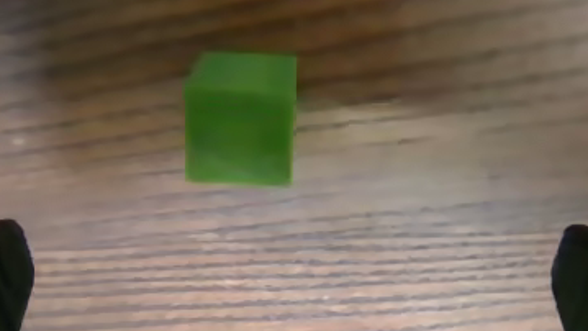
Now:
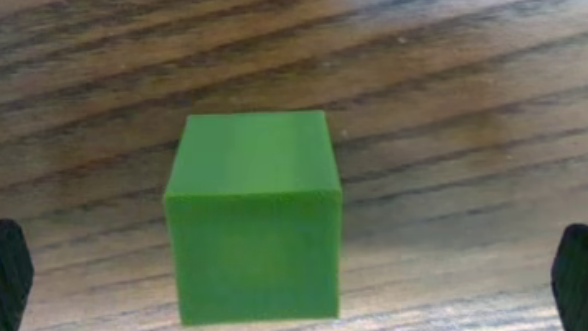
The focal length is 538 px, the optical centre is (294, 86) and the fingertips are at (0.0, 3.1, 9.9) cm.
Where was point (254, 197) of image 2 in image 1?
[241, 94]
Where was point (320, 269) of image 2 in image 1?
[278, 150]
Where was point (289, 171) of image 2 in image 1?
[264, 83]
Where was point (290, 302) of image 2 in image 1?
[259, 171]
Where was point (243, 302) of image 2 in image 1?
[227, 165]
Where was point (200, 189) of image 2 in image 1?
[205, 87]
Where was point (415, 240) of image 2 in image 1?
[359, 159]
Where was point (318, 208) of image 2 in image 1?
[280, 108]
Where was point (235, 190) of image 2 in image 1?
[229, 88]
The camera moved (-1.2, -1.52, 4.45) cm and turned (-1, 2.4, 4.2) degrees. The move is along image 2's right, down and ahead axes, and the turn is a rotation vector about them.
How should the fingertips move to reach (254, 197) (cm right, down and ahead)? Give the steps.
Same point in image 1: (241, 94)
Lens distortion: small
With the camera's turn undone = (241, 94) rotated by (1, -2.4, -4.2) degrees = (219, 89)
Parallax in y = 89 − 197 = -108 px
Pixels from centre = 89 − 86 = 3 px
Depth = (focal length × move down − pixels from centre × move ahead) ÷ parallax = (538 × (-1.52) − 3 × 4.45) ÷ (-108) = (-817.76 − 13.35) ÷ (-108) = -831.11 ÷ (-108) = 7.7 cm
Right of the camera = (x − centre x) × depth ÷ focal length = (254 − 294) × 7.7 ÷ 538 = -0.6 cm
Down from the camera = (y − centre y) × depth ÷ focal length = (197 − 86) × 7.7 ÷ 538 = 1.6 cm
From the fingertips = (right, down, depth) − fingertips = (-0.6, 1.6, 7.7) − (0.0, 3.1, 9.9) = (-0.6, -1.5, -2.2) cm
If I closed now, would that point be between the fingertips? no
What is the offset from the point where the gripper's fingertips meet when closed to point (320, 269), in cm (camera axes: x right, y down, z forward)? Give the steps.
Same point in image 1: (278, 150)
Lens distortion: small
With the camera's turn undone = (278, 150) rotated by (1, -2.4, -4.2) degrees = (260, 142)
Parallax in y = 142 − 269 = -127 px
Pixels from centre = 142 − 86 = 56 px
Depth = (focal length × move down − pixels from centre × move ahead) ÷ parallax = (538 × (-1.52) − 56 × 4.45) ÷ (-127) = (-817.76 − 249.2) ÷ (-127) = -1066.96 ÷ (-127) = 8.4 cm
Right of the camera = (x − centre x) × depth ÷ focal length = (320 − 294) × 8.4 ÷ 538 = 0.4 cm
Down from the camera = (y − centre y) × depth ÷ focal length = (269 − 86) × 8.4 ÷ 538 = 2.9 cm
From the fingertips = (right, down, depth) − fingertips = (0.4, 2.9, 8.4) − (0.0, 3.1, 9.9) = (0.4, -0.2, -1.5) cm
If I closed now, would that point be between the fingertips? yes
